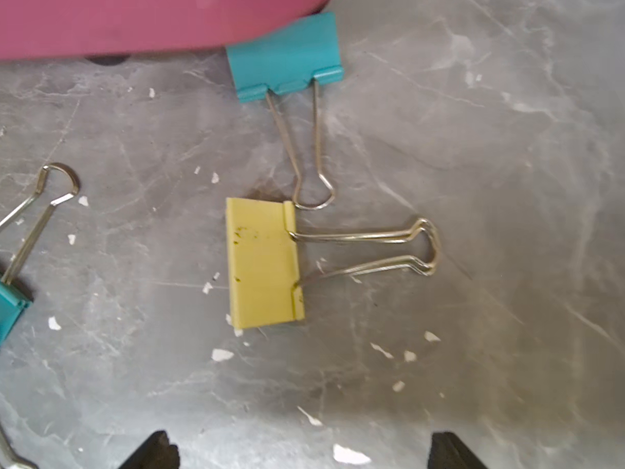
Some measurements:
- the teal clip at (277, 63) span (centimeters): 5.0
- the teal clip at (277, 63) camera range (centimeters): 15.9
